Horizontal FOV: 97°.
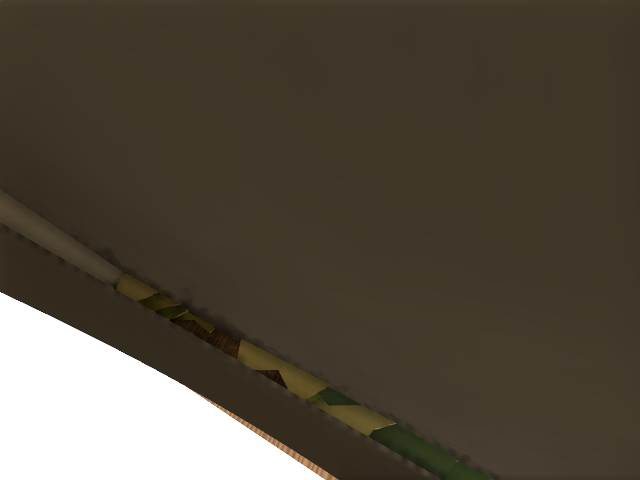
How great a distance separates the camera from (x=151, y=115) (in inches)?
5.80

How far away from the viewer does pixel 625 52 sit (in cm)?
5.4

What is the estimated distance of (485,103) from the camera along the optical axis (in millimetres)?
71

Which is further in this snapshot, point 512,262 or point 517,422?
point 517,422

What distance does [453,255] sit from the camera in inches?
4.89

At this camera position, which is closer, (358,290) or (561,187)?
(561,187)

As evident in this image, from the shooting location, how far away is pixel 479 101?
72 millimetres

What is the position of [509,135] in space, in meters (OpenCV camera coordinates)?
(0.050, -0.027, 0.075)

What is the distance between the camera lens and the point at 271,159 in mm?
130

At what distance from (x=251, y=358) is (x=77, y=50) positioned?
1.189 metres

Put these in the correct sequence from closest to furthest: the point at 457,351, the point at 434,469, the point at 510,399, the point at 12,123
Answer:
the point at 457,351
the point at 510,399
the point at 12,123
the point at 434,469

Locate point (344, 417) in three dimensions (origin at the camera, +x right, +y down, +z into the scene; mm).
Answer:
(90, 650, 1038)

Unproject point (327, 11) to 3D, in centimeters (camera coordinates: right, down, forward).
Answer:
(0.2, -5.7, 7.1)

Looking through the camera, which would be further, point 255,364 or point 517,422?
point 255,364

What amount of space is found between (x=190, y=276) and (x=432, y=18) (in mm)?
532

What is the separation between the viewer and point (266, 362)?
3.703 ft

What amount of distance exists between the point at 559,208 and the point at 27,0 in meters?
0.219

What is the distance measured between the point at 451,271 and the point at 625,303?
2.28 inches

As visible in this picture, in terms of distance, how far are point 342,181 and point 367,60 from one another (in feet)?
0.162

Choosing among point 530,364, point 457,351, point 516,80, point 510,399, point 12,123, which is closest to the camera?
point 516,80

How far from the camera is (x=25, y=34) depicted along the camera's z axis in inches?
5.58

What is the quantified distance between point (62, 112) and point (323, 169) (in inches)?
8.07

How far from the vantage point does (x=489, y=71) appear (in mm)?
66
